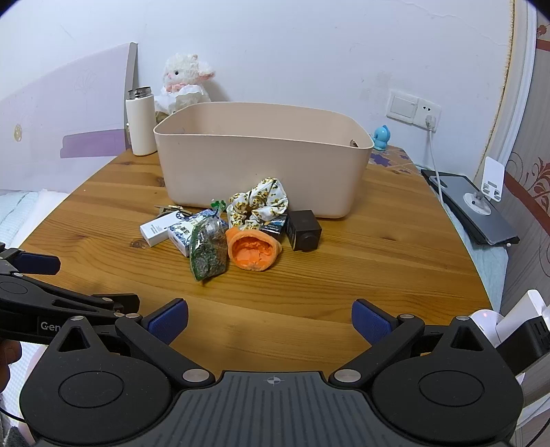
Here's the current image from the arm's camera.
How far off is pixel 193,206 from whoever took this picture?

I'd say 35.9 cm.

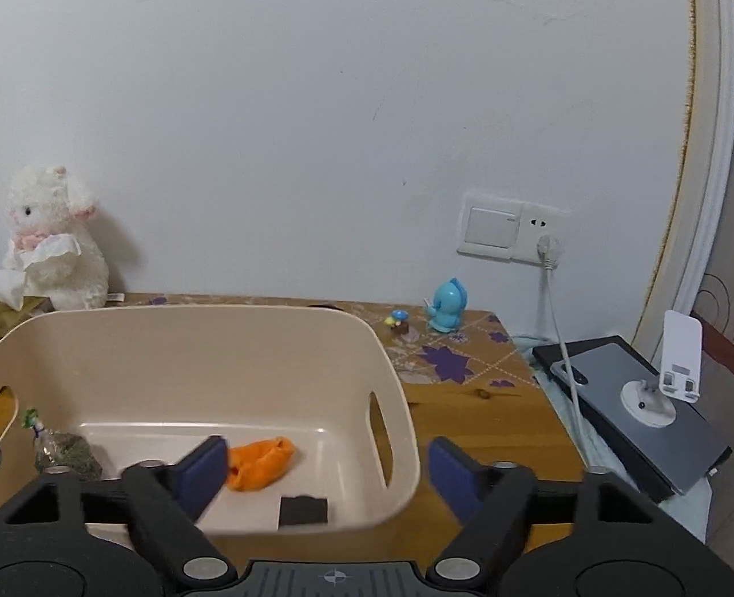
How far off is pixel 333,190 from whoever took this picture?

I'd say 56.6 cm.

